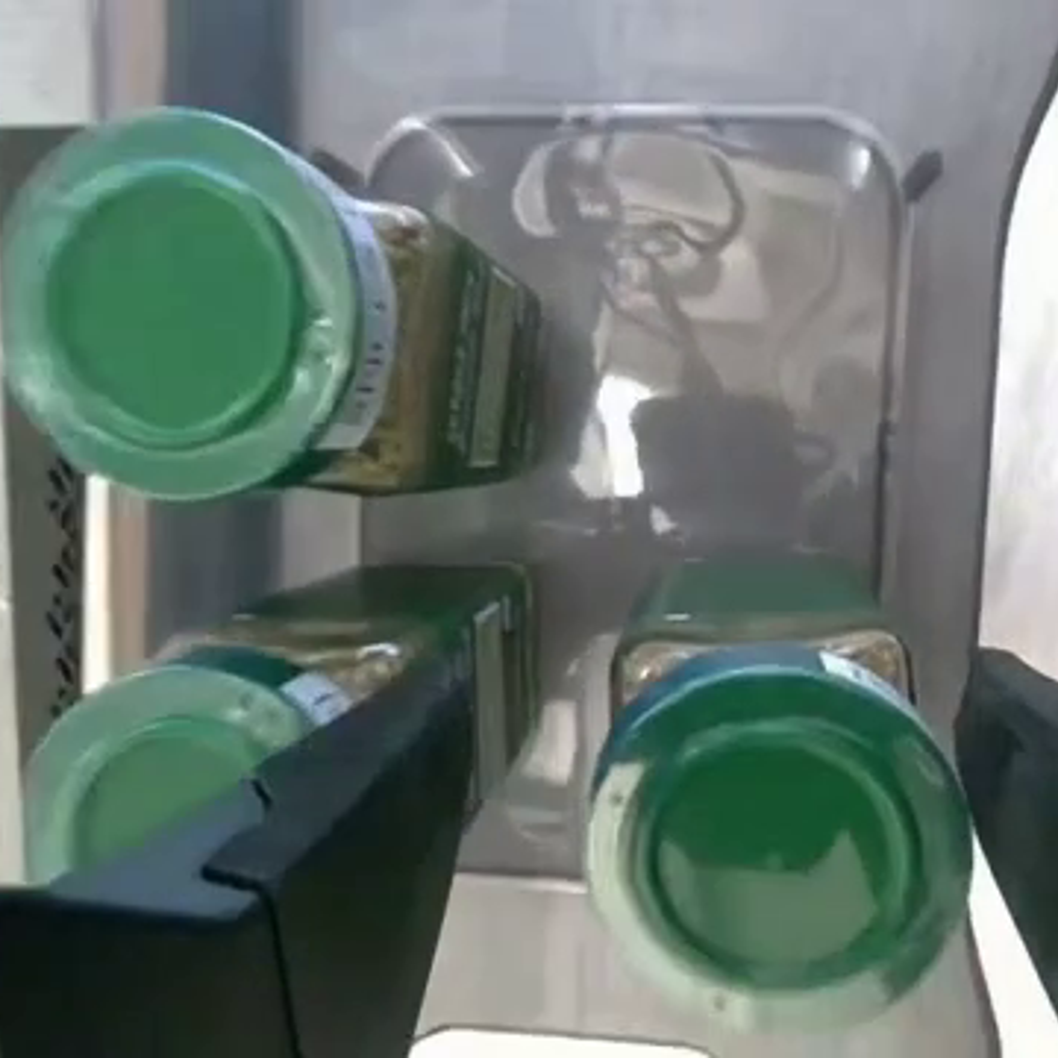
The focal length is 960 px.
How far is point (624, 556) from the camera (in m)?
0.21
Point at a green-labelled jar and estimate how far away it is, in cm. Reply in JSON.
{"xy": [271, 336], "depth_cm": 10.0}
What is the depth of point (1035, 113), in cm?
19.8
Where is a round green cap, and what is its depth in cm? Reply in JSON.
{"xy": [180, 298], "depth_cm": 10.1}
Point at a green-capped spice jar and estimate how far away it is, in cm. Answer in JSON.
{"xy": [780, 833], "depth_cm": 9.9}
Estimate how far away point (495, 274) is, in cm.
16.2
